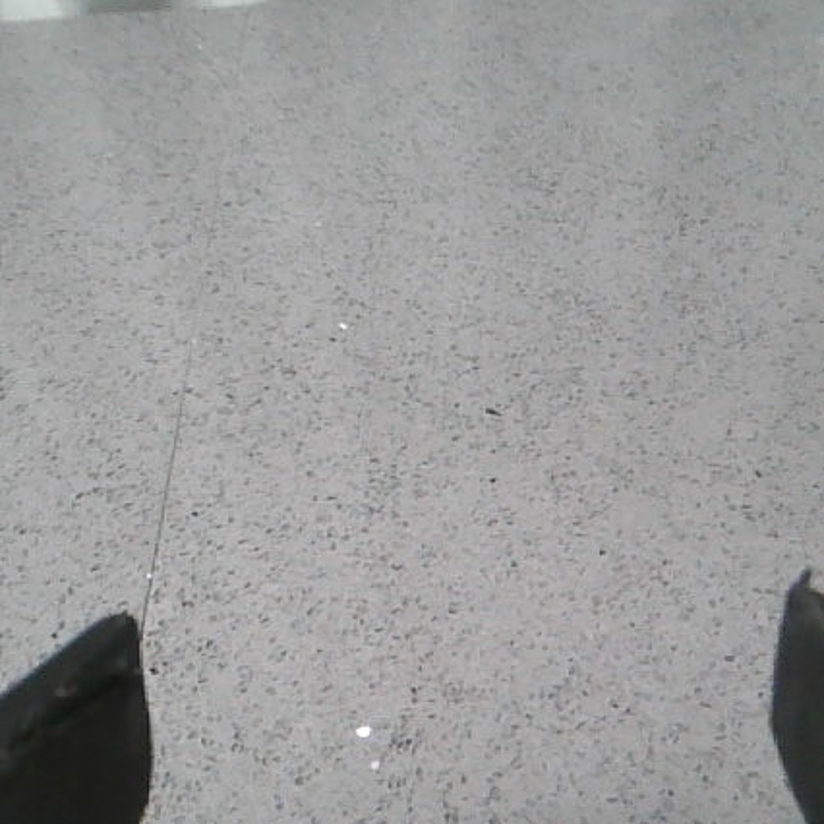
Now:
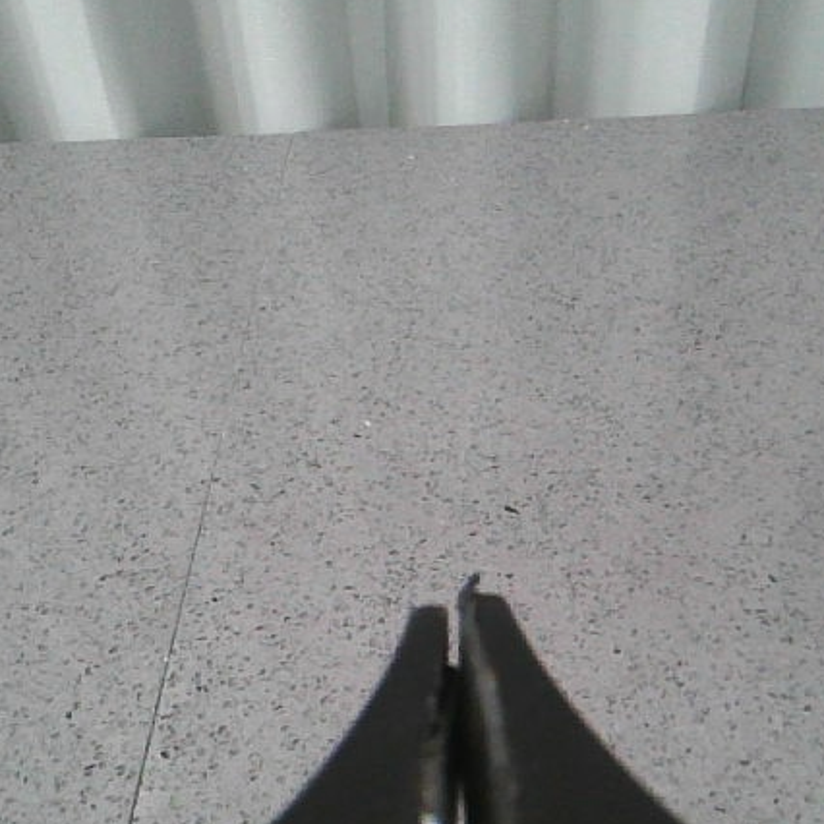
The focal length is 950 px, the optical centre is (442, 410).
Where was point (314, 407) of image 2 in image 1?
[286, 310]
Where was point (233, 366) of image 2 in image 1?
[200, 268]
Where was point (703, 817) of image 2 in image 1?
[688, 712]
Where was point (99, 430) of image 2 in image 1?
[64, 341]
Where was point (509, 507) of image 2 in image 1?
[491, 410]
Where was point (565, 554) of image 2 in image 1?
[549, 456]
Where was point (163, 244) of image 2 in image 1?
[118, 135]
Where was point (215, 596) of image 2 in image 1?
[196, 511]
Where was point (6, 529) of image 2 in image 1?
out of view
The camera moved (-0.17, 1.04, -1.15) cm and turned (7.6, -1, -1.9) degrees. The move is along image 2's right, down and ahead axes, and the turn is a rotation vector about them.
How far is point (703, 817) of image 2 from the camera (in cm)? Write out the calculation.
Match in image 1: (688, 712)
Lens distortion: small
With the camera's turn undone = (688, 712) rotated by (-7.6, 1, 1.9) degrees = (707, 869)
Disparity in y = 869 - 817 = 52 px
Pixels from centre = 869 - 410 = 459 px
Depth = (focal length * move down - pixels from centre * move ahead) / disparity = (950 * 1.04 - 459 * (-1.15)) / 52 = (988 - (-527.85)) / 52 = 1515.85 / 52 = 29.2 cm
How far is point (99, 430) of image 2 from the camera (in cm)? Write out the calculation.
Match in image 1: (64, 341)
Lens distortion: small
With the camera's turn undone = (64, 341) rotated by (-7.6, 1, 1.9) degrees = (84, 455)
Disparity in y = 455 - 430 = 25 px
Pixels from centre = 455 - 410 = 45 px
Depth = (focal length * move down - pixels from centre * move ahead) / disparity = (950 * 1.04 - 45 * (-1.15)) / 25 = (988 - (-51.75)) / 25 = 1039.75 / 25 = 41.6 cm
